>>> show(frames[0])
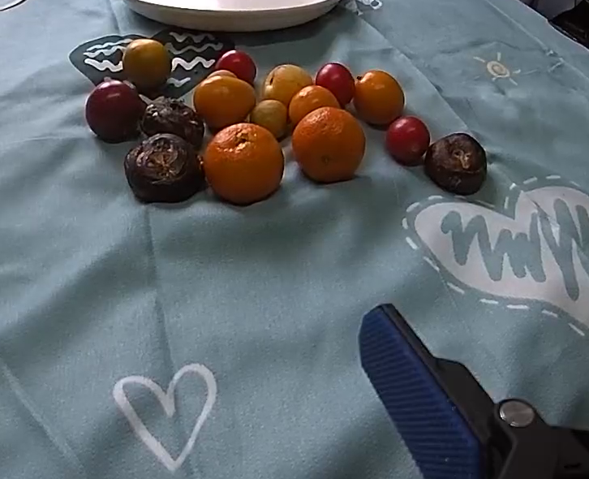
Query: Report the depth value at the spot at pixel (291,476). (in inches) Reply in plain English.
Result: It's 6.6 inches away.
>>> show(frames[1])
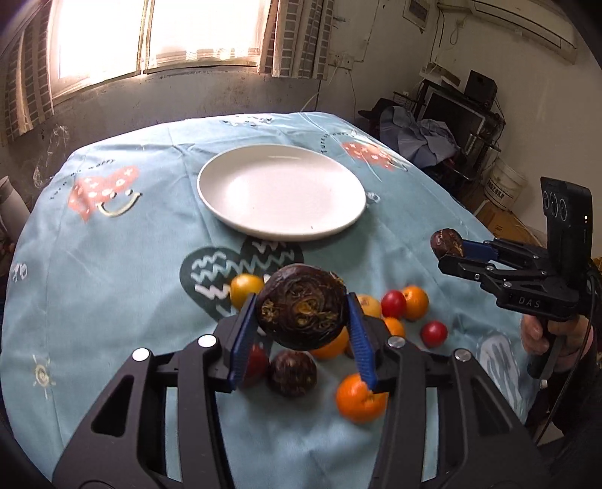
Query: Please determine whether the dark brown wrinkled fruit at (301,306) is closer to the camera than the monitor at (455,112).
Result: Yes.
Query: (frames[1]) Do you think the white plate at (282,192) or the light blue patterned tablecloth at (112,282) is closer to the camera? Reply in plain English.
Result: The light blue patterned tablecloth is nearer.
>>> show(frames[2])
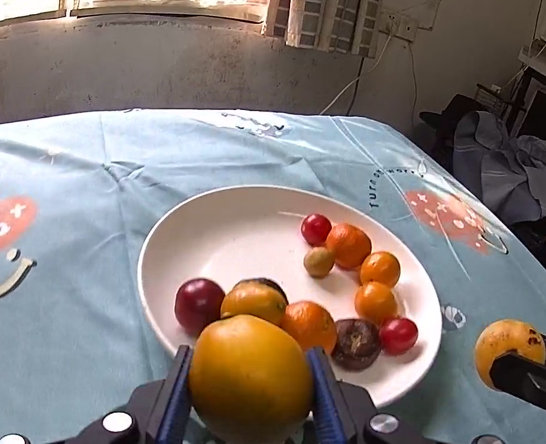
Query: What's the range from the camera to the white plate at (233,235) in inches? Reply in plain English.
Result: I'd estimate 13.6 inches.
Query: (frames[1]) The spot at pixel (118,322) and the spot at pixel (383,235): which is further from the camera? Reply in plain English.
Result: The spot at pixel (383,235) is deeper.
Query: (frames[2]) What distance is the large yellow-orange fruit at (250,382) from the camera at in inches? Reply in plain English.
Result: The large yellow-orange fruit at (250,382) sits about 3.5 inches away.
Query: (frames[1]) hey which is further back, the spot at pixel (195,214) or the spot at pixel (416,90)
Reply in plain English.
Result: That's the spot at pixel (416,90).
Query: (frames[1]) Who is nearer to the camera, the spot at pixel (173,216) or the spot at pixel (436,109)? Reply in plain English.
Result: The spot at pixel (173,216) is closer.
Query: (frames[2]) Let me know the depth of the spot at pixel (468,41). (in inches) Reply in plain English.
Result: Approximately 46.3 inches.
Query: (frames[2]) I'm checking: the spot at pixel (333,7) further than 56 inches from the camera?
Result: No.
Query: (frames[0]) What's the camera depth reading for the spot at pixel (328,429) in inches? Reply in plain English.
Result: About 7.4 inches.
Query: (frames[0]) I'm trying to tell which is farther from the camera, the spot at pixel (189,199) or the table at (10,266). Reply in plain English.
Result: My answer is the spot at pixel (189,199).
